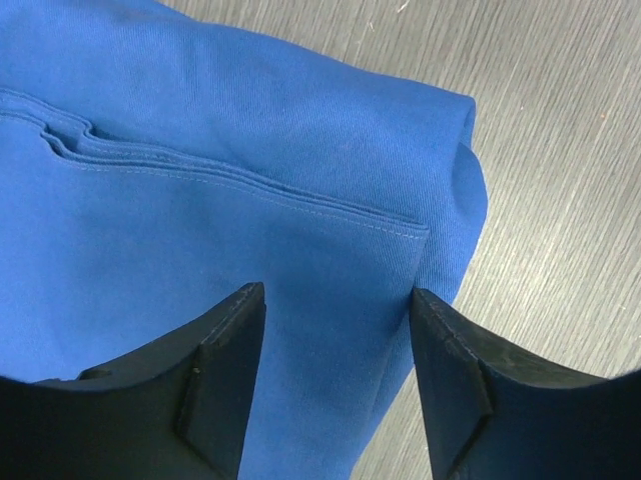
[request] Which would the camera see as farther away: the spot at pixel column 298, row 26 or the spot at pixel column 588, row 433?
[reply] The spot at pixel column 298, row 26.
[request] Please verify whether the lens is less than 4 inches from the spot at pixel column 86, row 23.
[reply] No.
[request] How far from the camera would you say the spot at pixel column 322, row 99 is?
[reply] About 5.7 inches.
